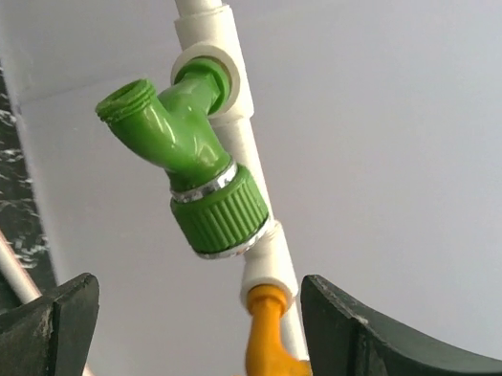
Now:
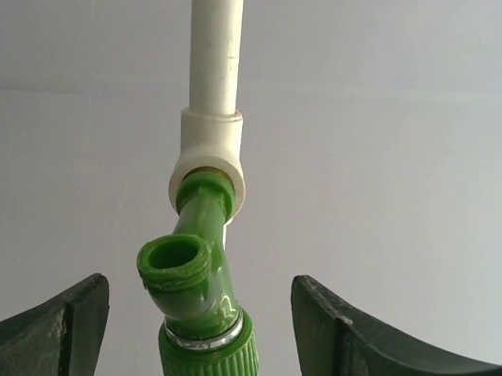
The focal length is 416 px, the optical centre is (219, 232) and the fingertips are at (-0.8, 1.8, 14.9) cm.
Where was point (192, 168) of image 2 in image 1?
[186, 62]
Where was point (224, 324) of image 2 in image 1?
[213, 171]
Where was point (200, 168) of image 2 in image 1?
[192, 61]
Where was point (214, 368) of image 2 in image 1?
[213, 211]
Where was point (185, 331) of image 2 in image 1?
[182, 182]
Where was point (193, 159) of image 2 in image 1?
[185, 53]
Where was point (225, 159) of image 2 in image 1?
[211, 44]
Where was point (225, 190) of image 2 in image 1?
[213, 71]
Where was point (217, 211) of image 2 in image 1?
[203, 88]
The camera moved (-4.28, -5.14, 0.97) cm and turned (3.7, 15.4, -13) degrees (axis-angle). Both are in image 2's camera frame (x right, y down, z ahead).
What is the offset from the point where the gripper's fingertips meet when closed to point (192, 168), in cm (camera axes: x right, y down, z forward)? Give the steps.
In image 1: (186, 62)
Lens distortion: small
Without the rotation = (186, 62) rotated by (-3.7, -15.4, 13) degrees = (110, 70)
Shift in y = 70 - 168 = -98 px
Pixels from centre = 70 - 232 = -162 px
Depth = (focal length * move down - pixels from centre * move ahead) / shift = (416 * (-5.14) - (-162) * 0.97) / (-98) = (-2138.24 - (-157.14)) / (-98) = -1981.1 / (-98) = 20.2 cm
Right of the camera = (x - centre x) * depth / focal length = (192 - 219) * 20.2 / 416 = -1.3 cm
Down from the camera = (y - centre y) * depth / focal length = (168 - 232) * 20.2 / 416 = -3.1 cm
Offset = (right, down, depth) - fingertips = (-1.3, -3.1, 20.2) - (-0.8, 1.8, 14.9) = (-0.5, -4.9, 5.3) cm
Between the fingers? no
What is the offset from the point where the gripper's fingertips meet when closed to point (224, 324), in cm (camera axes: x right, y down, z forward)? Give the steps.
In image 1: (213, 171)
Lens distortion: small
Without the rotation = (213, 171) rotated by (-3.7, -15.4, 13) degrees = (111, 184)
Shift in y = 184 - 324 = -140 px
Pixels from centre = 184 - 232 = -48 px
Depth = (focal length * move down - pixels from centre * move ahead) / shift = (416 * (-5.14) - (-48) * 0.97) / (-140) = (-2138.24 - (-46.56)) / (-140) = -2091.68 / (-140) = 14.9 cm
Right of the camera = (x - centre x) * depth / focal length = (224 - 219) * 14.9 / 416 = 0.2 cm
Down from the camera = (y - centre y) * depth / focal length = (324 - 232) * 14.9 / 416 = 3.3 cm
Offset = (right, down, depth) - fingertips = (0.2, 3.3, 14.9) - (-0.8, 1.8, 14.9) = (1.0, 1.5, 0.0) cm
Between the fingers? yes
